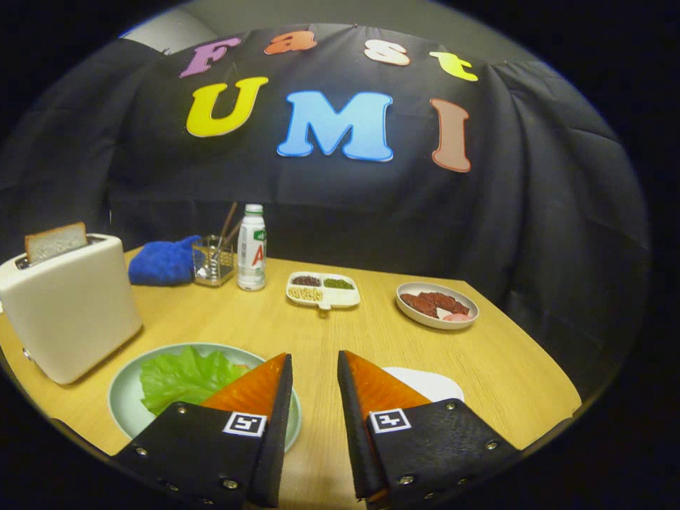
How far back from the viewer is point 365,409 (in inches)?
2.99

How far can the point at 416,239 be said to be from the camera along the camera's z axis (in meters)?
0.70

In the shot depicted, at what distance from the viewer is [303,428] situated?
16.9 centimetres

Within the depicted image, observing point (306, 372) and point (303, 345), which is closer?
point (306, 372)

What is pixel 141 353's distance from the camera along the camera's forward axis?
20.7 centimetres

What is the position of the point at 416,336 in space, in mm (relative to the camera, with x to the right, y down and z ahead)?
(142, 166, 383)

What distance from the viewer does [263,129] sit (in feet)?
2.01

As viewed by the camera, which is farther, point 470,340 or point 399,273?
point 399,273

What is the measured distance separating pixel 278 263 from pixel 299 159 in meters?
0.38

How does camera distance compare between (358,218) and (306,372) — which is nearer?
(306,372)

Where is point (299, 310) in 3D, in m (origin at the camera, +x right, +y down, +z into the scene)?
(-0.077, 0.125, 0.436)

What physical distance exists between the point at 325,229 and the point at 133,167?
0.87 metres

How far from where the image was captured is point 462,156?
0.62m

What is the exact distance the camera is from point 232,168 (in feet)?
2.10

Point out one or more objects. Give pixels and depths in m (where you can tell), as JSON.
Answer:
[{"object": "pale green plate", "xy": [127, 401]}, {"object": "glass", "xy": [213, 263]}, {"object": "cream toaster", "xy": [75, 314]}, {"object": "wooden table", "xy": [317, 333], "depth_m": 0.366}, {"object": "blue cloth", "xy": [163, 263], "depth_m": 0.414}, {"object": "white plate", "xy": [431, 383], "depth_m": 0.241}]

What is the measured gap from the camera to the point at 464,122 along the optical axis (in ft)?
1.91

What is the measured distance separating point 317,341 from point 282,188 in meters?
0.52

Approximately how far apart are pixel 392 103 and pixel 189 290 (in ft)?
2.76
